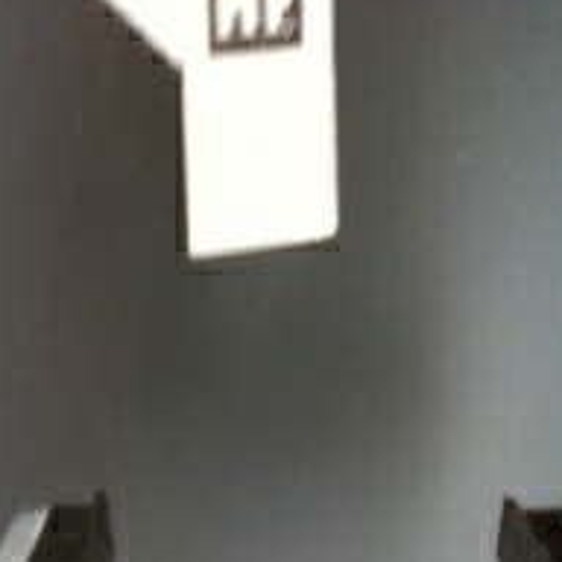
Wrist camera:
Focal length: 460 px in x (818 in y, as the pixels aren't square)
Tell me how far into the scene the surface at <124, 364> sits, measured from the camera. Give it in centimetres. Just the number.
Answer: 12.4
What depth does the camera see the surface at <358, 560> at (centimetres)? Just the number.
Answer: 12.9
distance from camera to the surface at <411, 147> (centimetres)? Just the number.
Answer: 12.9
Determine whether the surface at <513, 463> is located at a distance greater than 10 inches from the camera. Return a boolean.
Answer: False
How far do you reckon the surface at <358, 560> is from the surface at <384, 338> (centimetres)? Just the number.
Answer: 3.6
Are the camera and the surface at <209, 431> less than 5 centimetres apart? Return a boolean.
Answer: False
